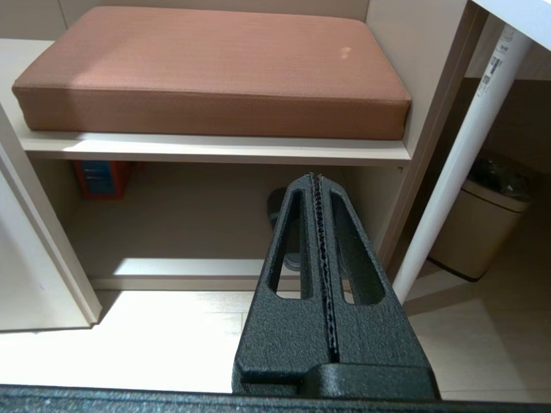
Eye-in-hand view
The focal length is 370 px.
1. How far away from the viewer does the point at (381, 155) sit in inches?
The point at (381, 155) sits about 26.2 inches away.
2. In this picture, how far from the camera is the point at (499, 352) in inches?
Roughly 33.0 inches.
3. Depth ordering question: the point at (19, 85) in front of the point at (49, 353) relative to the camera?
Yes
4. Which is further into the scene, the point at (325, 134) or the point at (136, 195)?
The point at (136, 195) is deeper.
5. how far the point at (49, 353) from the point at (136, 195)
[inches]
About 17.7 inches, straight-line.
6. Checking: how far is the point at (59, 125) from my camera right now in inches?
The point at (59, 125) sits about 25.9 inches away.
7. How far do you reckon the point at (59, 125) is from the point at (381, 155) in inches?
Just about 22.8 inches.
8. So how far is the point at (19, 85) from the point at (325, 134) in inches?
Approximately 20.6 inches.
